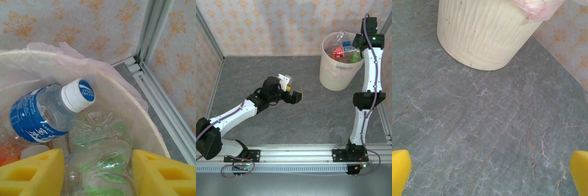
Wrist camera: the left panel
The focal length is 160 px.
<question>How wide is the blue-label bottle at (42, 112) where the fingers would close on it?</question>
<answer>5.5 centimeters</answer>
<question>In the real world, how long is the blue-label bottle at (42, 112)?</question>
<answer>9.7 centimeters</answer>
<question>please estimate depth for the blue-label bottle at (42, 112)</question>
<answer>15.5 centimeters</answer>
